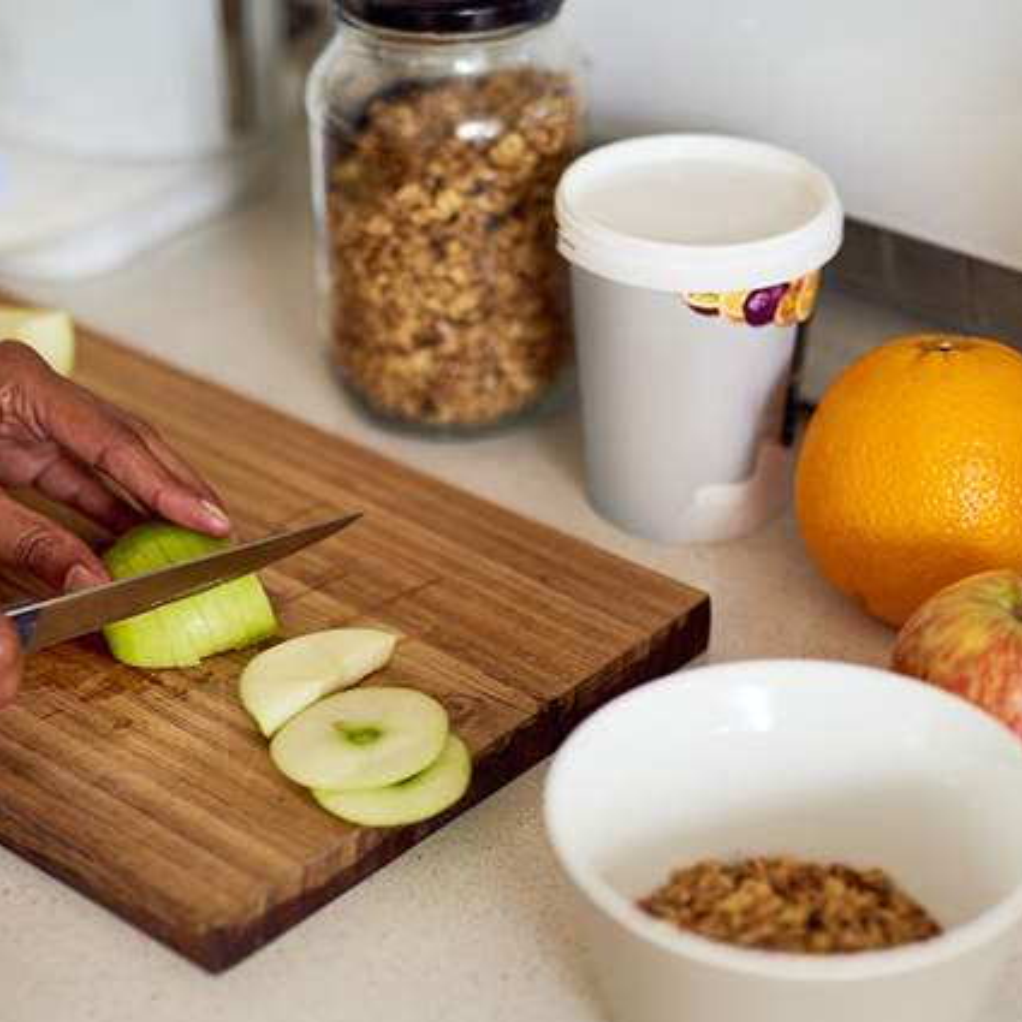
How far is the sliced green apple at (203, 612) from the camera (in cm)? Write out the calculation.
Edges: (106, 628), (279, 627)
Real span ≈ 7.3 cm
Span in pixels = √((279 - 106)² + (628 - 627)²) = 173 px
Focal length ≈ 2070 px
Distance = focal length · real span / span in pixels = 2070 · 7.3 / 173 = 87.3 cm
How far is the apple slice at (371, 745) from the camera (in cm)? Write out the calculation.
Edges: (269, 744), (449, 732)
Real span ≈ 7.2 cm
Span in pixels = √((449 - 269)² + (744 - 732)²) = 180 px
Distance = focal length · real span / span in pixels = 2070 · 7.2 / 180 = 82.8 cm
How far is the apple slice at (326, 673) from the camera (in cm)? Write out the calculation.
Edges: (253, 723), (398, 634)
Real span ≈ 7.1 cm
Span in pixels = √((398 - 253)² + (723 - 634)²) = 170 px
Distance = focal length · real span / span in pixels = 2070 · 7.1 / 170 = 86.5 cm
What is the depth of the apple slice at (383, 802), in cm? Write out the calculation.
Edges: (328, 813), (470, 752)
Real span ≈ 6.0 cm
Span in pixels = √((470 - 328)² + (813 - 752)²) = 155 px
Distance = focal length · real span / span in pixels = 2070 · 6.0 / 155 = 80.1 cm
